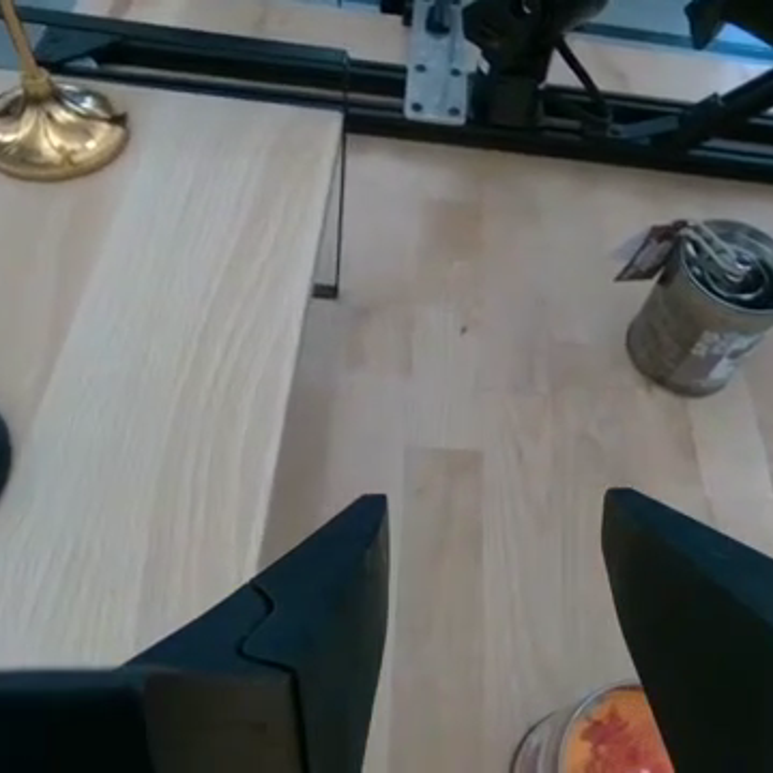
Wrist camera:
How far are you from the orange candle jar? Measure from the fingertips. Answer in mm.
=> Approximately 217 mm.
